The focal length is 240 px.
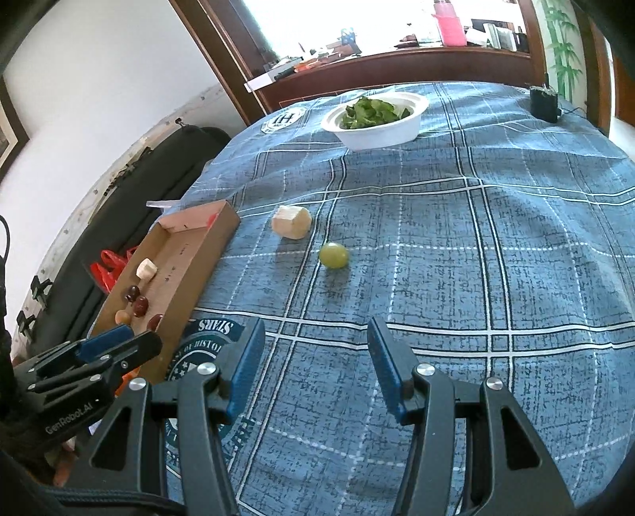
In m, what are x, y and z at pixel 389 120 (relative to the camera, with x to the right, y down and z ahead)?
(0.086, -0.161, 0.237)

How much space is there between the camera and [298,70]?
2.430ft

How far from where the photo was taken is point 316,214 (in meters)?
0.25

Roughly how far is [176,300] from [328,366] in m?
0.16

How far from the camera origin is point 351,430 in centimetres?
11.7

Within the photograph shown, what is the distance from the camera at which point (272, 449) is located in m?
0.12

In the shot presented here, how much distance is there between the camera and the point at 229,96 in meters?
1.12

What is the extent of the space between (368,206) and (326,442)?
7.98 inches

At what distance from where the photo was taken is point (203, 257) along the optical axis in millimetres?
249

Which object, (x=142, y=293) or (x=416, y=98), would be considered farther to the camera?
(x=142, y=293)

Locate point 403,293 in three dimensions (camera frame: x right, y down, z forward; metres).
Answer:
(0.061, 0.022, 0.160)

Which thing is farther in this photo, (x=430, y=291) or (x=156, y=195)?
(x=156, y=195)

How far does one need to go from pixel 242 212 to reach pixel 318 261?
0.16 meters

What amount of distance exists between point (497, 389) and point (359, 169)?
0.866 feet

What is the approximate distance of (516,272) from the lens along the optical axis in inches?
5.10

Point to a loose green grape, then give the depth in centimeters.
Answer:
(333, 255), 19.3 centimeters

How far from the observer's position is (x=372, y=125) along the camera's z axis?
242mm

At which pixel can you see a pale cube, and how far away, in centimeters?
(292,221), 22.3 centimeters

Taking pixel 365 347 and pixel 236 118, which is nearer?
pixel 365 347

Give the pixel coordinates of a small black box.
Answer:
(544,104)
